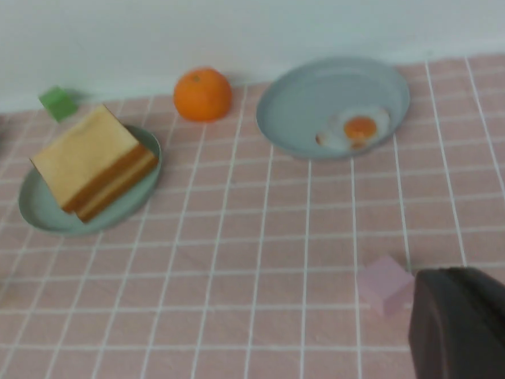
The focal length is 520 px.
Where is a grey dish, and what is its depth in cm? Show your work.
Location: (337, 84)
Opposite edges: (257, 108), (408, 108)
Size in pixels = 408 - 257 = 151 px
True size ≈ 18.4 cm
Distance from the camera = focal length * true size / size in pixels = 520 * 18.4 / 151 = 63.4 cm
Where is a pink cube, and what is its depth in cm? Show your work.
Location: (385, 284)
Opposite edges: (367, 266), (404, 303)
Size in pixels = sqrt((404 - 367)^2 + (303 - 266)^2) = 52 px
True size ≈ 4.2 cm
Distance from the camera = focal length * true size / size in pixels = 520 * 4.2 / 52 = 42.0 cm
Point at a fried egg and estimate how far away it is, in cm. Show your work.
Location: (358, 126)
Opposite edges: (324, 127), (389, 127)
Size in pixels = 389 - 324 = 65 px
True size ≈ 7.4 cm
Distance from the camera = focal length * true size / size in pixels = 520 * 7.4 / 65 = 59.2 cm
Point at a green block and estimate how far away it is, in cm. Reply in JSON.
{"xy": [57, 101], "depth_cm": 74.5}
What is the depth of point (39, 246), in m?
0.609
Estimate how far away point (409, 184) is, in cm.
53.7
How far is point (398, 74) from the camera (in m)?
0.632
